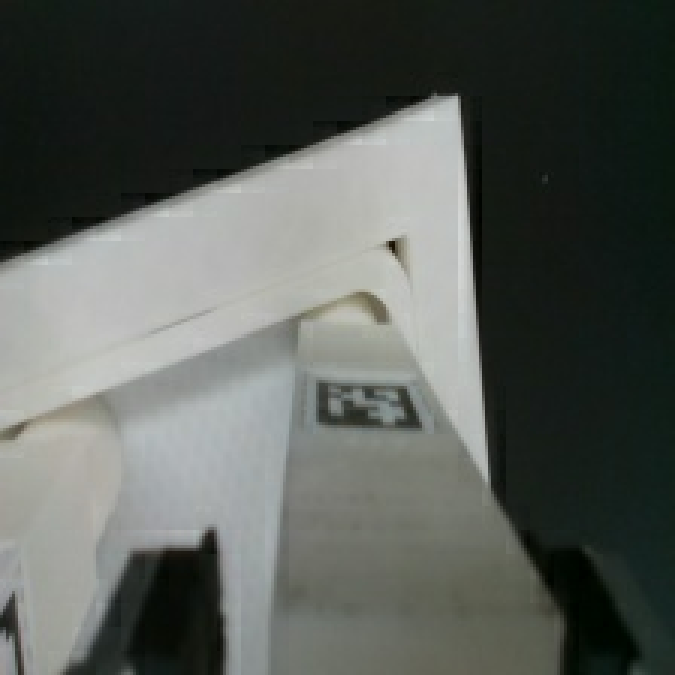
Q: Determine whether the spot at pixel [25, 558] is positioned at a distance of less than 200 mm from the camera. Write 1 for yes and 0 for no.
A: 1
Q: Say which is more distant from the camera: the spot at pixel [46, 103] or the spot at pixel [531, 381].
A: the spot at pixel [531, 381]
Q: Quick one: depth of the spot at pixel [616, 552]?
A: 207 mm
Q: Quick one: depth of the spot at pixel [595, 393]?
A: 196 mm
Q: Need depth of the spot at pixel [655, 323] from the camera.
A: 193 mm
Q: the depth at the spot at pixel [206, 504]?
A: 186 mm
